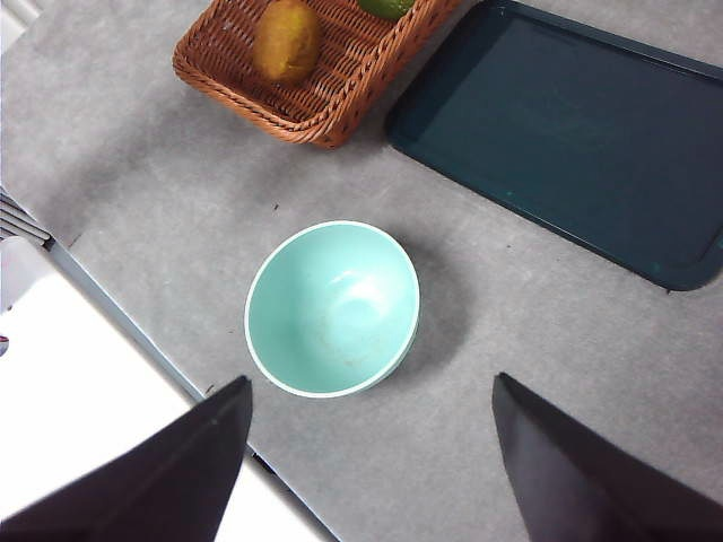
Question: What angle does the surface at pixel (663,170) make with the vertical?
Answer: 89°

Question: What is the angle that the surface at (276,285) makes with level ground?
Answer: 78°

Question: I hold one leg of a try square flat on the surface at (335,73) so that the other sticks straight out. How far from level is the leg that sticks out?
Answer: 89°

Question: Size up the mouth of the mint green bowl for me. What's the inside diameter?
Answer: 11.1cm

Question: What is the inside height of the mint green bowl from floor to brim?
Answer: 5.7cm

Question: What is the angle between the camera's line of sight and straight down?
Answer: 28°

